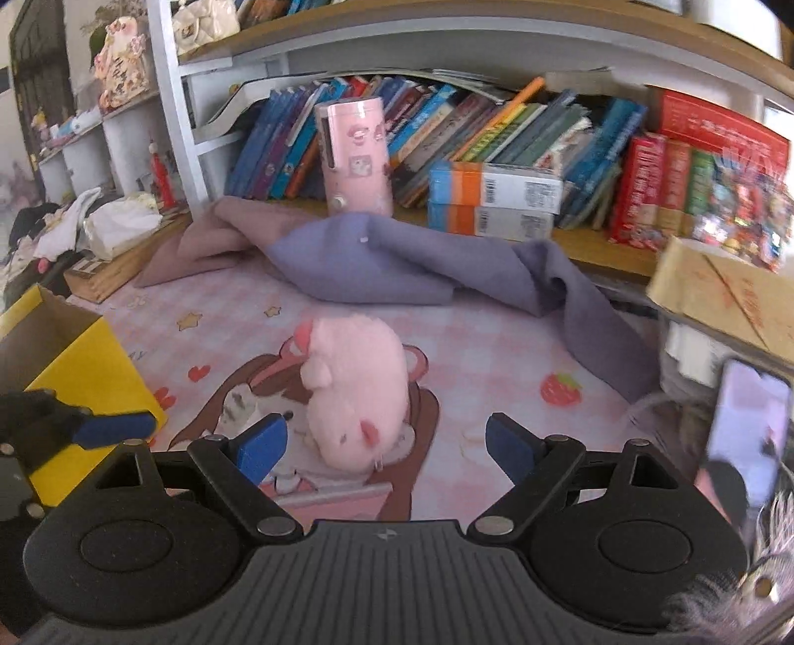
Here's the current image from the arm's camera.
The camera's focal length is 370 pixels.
[request] Next: overall length of the pink plush toy.
[reply] 100 mm
[request] Check whether the width of the pink plush toy is under 100 mm.
[reply] yes
